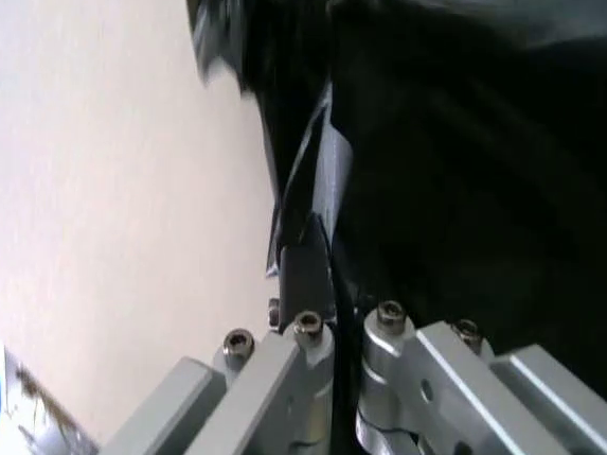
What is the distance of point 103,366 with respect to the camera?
0.463 metres

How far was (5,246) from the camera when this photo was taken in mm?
449

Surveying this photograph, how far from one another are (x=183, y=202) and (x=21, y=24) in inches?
7.65

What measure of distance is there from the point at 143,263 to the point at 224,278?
0.335 ft

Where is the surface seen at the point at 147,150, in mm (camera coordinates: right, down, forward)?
(-139, -51, 299)

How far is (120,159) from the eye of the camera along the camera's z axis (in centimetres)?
31.6

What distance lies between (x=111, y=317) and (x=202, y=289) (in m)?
0.165

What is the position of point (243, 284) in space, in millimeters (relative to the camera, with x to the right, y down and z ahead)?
(-55, 39, 312)

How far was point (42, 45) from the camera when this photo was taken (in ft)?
0.991

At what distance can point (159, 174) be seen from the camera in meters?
0.305

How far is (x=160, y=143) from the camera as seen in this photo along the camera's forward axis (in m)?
0.292

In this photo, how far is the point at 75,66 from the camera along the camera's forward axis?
297 millimetres

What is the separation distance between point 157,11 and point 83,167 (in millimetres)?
163

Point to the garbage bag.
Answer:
(461, 162)

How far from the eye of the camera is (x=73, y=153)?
337 millimetres

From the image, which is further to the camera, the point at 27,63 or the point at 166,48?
the point at 27,63

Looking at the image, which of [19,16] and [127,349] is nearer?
[19,16]

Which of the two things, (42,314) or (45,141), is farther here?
(42,314)
